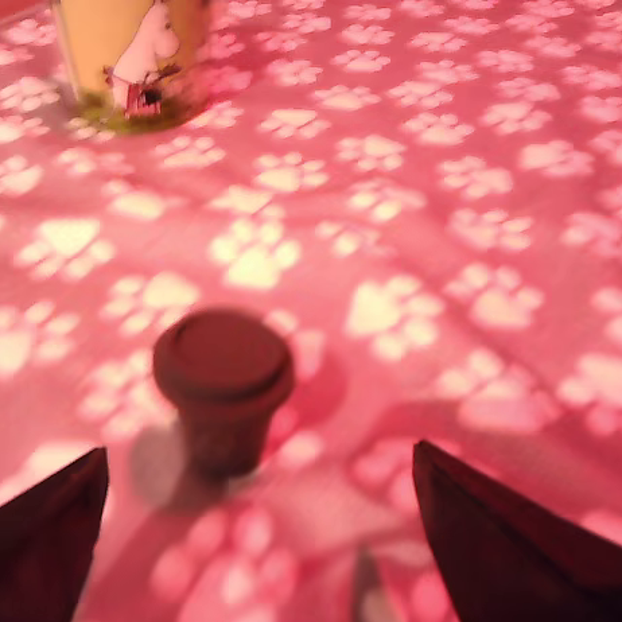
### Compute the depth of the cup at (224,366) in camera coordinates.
~14.2 centimetres

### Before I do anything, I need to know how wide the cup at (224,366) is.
~3.0 centimetres

